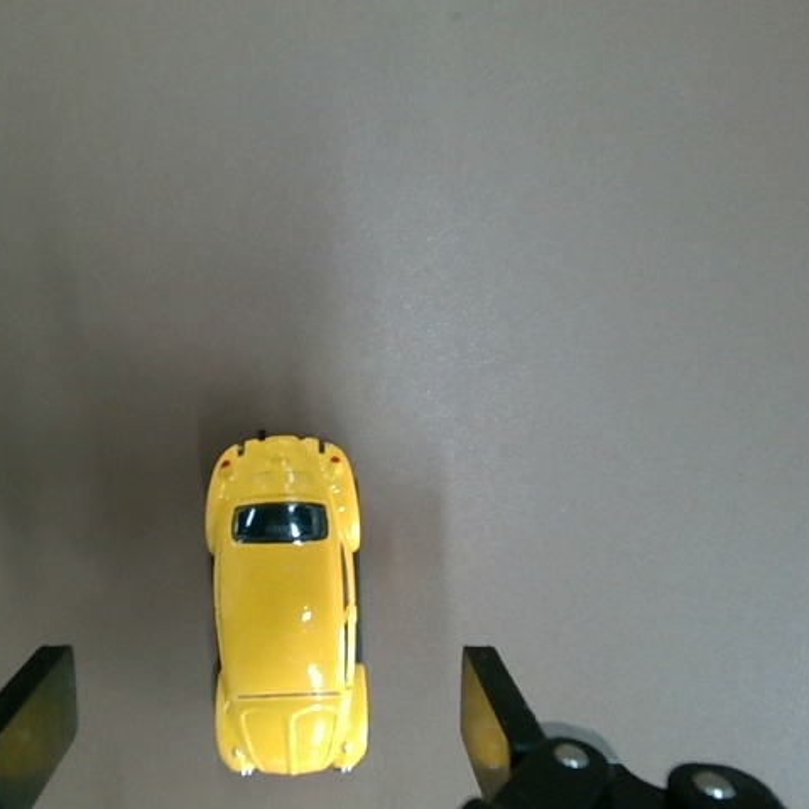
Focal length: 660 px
**Question:** What's the yellow beetle car at (281, 514)'s width?
**Answer:** 41 millimetres

**Question:** What is the true length of the yellow beetle car at (281, 514), not its size in pixels?
**Answer:** 101 millimetres

**Question:** Camera distance of the yellow beetle car at (281, 514)?
**Answer:** 186 millimetres

